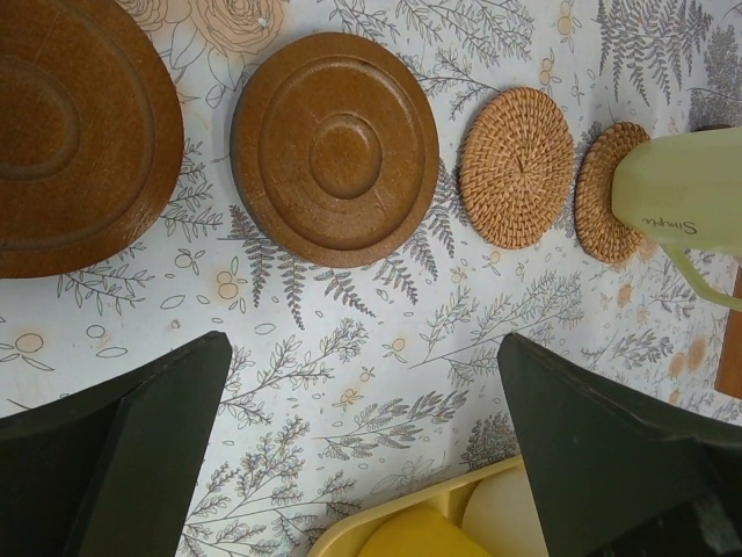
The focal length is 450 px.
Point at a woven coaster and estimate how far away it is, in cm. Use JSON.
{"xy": [518, 156], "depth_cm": 28.1}
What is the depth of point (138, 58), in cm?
16.6
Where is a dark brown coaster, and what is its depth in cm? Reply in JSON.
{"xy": [336, 138], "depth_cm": 21.8}
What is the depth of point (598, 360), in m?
0.381
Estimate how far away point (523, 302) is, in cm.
31.8
